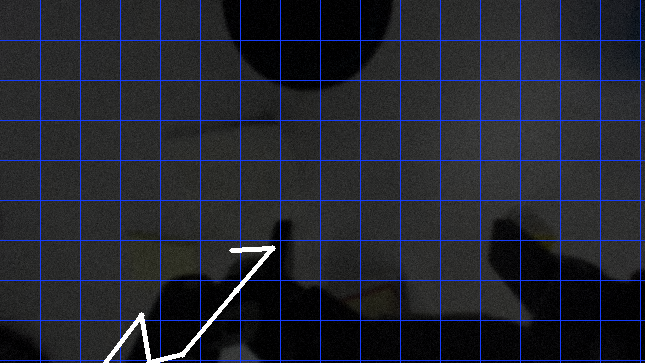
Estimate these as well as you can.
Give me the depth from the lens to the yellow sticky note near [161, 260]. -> about 0.455m
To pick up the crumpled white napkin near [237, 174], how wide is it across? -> about 0.131m
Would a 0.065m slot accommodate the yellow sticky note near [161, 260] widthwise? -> no
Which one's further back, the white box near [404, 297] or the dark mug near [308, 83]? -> the white box
